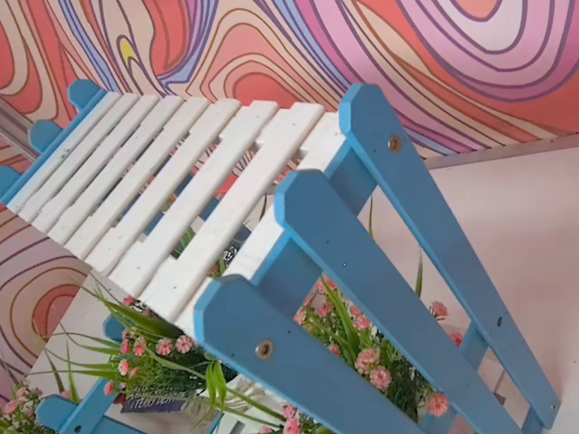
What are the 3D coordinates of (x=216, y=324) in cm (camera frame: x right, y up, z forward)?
(-2.0, -2.9, 15.5)

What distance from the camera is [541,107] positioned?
0.49m

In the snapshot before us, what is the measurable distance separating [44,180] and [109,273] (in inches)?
6.25

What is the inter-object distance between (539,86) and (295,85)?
11.15 inches

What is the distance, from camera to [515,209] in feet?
1.52

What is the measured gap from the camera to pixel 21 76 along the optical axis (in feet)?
2.71

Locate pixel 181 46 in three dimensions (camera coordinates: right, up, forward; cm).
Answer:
(-12.3, 19.3, 65.4)

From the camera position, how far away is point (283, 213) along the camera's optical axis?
0.529 feet

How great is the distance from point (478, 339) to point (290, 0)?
1.317 feet

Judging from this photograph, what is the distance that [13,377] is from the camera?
2.866ft

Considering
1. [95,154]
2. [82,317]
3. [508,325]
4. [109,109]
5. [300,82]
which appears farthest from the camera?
[82,317]

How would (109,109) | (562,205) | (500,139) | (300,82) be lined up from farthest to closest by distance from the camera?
(300,82) → (500,139) → (562,205) → (109,109)

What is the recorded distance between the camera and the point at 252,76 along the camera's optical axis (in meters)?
0.64

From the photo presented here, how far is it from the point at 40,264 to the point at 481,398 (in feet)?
2.72

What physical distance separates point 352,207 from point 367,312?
0.127 feet

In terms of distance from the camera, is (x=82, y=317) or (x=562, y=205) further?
(x=82, y=317)

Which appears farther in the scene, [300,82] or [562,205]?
[300,82]

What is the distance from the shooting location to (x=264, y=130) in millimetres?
240

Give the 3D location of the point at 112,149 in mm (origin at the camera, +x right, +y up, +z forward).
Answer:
(-105, 39, 342)

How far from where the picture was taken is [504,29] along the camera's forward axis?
17.69 inches

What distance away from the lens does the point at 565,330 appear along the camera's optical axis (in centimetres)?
36.7

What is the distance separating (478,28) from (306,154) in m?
0.34

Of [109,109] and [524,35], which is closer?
[109,109]
